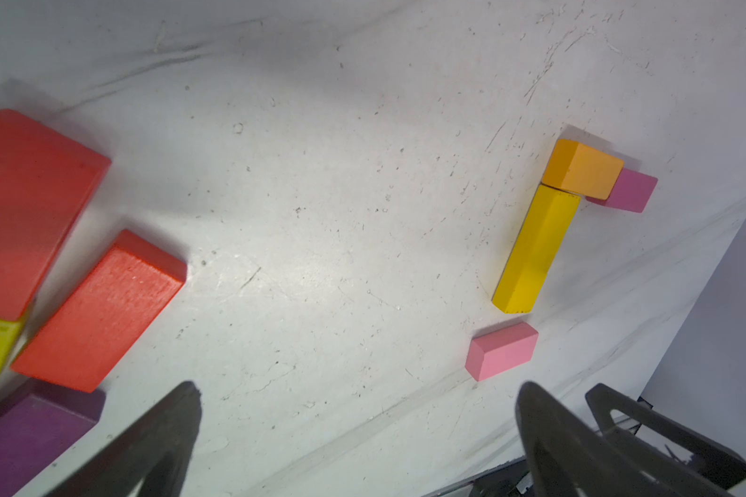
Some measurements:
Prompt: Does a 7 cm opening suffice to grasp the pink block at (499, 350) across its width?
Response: yes

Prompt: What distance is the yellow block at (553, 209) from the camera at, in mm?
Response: Around 214 mm.

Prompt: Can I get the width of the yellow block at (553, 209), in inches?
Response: The yellow block at (553, 209): about 1.2 in.

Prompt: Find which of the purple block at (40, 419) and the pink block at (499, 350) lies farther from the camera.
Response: The farther one is the pink block.

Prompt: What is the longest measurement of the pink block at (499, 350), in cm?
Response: My estimate is 6.6 cm.

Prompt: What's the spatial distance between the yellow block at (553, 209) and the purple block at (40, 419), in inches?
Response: Around 11.1 in.

